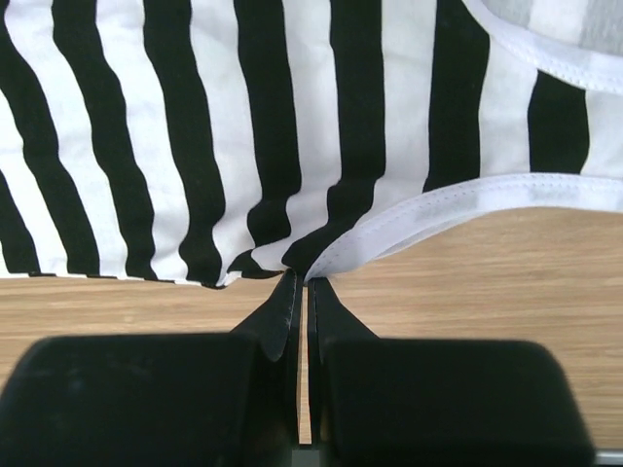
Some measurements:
the spot at pixel (20, 233) z distance from camera ... 20.5 cm
the spot at pixel (220, 247) distance from viewpoint ... 19.5 cm
range to the spot at pixel (59, 234) ... 20.2 cm
distance from camera to the spot at pixel (21, 84) ... 17.0 cm
distance from camera to the spot at pixel (419, 120) ... 16.0 cm
Distance (the spot at pixel (21, 84), the spot at pixel (59, 234)) ... 7.5 cm
